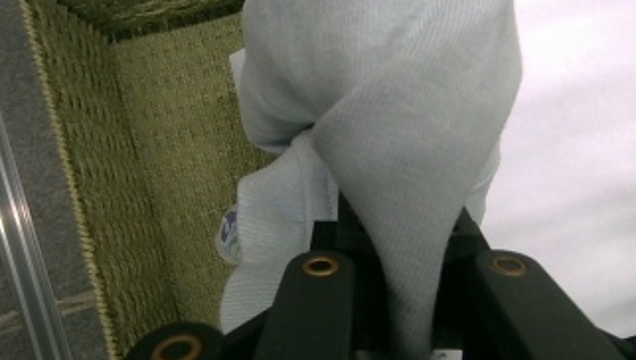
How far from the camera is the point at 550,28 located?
1.279 ft

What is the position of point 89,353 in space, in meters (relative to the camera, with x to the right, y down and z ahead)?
(-0.549, 0.418, 1.075)

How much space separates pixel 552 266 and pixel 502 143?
12.6 centimetres

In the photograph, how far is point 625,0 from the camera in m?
0.39

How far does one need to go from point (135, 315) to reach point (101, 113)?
16.3 centimetres

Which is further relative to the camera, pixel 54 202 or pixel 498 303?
pixel 54 202

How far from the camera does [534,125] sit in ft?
1.29

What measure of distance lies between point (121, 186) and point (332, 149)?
12.49 inches

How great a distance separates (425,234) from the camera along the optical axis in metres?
0.08

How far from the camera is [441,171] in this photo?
0.257ft

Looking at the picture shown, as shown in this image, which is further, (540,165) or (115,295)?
(540,165)

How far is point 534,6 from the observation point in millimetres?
390

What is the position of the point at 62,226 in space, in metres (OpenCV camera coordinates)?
(-0.616, 0.112, 1.075)

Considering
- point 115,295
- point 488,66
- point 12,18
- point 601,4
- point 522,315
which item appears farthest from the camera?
point 12,18

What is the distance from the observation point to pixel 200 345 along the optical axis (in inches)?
2.43

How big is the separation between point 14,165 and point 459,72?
125.3 cm

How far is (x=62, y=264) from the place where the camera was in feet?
3.53

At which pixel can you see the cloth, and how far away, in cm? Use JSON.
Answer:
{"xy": [401, 135], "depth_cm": 7.8}
